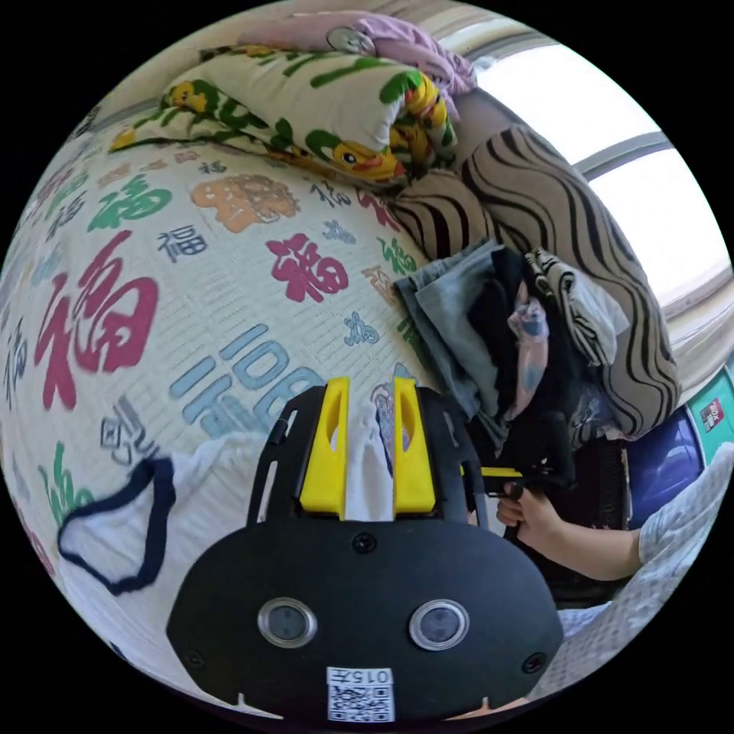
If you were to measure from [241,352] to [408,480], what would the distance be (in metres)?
0.209

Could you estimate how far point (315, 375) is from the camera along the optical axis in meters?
0.245

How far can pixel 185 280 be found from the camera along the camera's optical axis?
0.589 feet

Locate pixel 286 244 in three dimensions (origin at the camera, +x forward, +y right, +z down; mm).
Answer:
(275, -124, -195)

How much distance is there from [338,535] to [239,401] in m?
0.187

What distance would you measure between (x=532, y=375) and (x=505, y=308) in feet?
0.420

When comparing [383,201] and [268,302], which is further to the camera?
[383,201]

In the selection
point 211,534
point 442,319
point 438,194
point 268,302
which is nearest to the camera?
point 211,534

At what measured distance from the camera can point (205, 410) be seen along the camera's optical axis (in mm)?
167

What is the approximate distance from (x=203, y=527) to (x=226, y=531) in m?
0.022

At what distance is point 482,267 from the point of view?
14.04 inches

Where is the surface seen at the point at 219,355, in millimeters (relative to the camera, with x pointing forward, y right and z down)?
(188, -154, -18)

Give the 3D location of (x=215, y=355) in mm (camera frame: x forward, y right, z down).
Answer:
(186, -157, -19)

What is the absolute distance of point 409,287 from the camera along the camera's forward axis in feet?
1.219

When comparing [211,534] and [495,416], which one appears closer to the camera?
[211,534]

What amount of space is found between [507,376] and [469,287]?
179 millimetres

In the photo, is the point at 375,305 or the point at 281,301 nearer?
the point at 281,301

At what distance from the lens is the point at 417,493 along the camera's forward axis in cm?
6.3

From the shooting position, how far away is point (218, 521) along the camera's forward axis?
136 mm

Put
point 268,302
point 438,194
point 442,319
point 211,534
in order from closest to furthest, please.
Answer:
point 211,534 < point 268,302 < point 442,319 < point 438,194

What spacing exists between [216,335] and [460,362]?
359mm

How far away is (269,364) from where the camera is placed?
21.7 centimetres

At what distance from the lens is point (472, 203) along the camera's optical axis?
40.5cm
